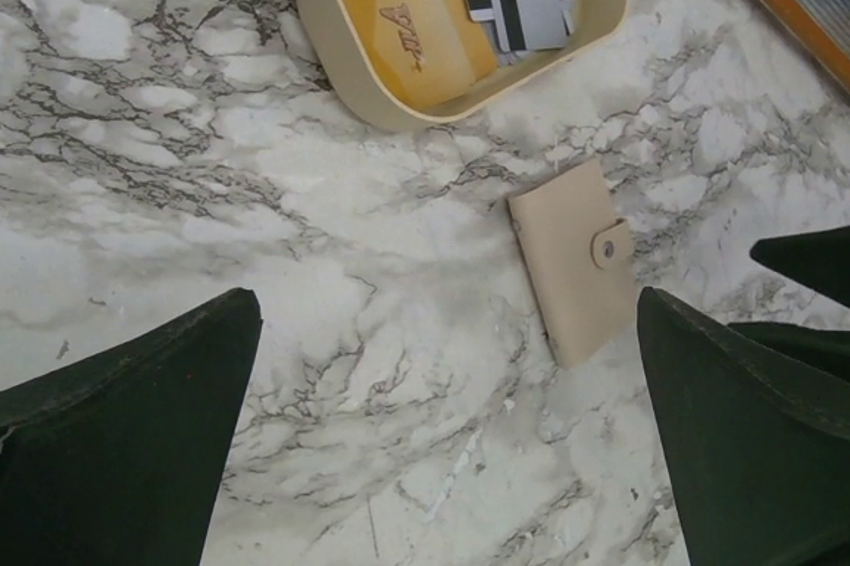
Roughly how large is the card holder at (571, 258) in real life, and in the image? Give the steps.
Actual size ≈ 10.9 cm
Edges: (554, 176), (607, 340)
Size in pixels = √((607 - 554)² + (340 - 176)²) = 172 px
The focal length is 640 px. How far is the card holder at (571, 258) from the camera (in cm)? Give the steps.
Distance from the camera = focal length · actual size / size in pixels = 640 · 10.9 / 172 = 40.6 cm
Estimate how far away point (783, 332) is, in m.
0.30
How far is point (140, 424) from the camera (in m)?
0.09
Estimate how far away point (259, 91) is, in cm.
27.3
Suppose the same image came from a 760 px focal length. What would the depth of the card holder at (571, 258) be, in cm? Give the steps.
Distance from the camera = focal length · actual size / size in pixels = 760 · 10.9 / 172 = 48.2 cm
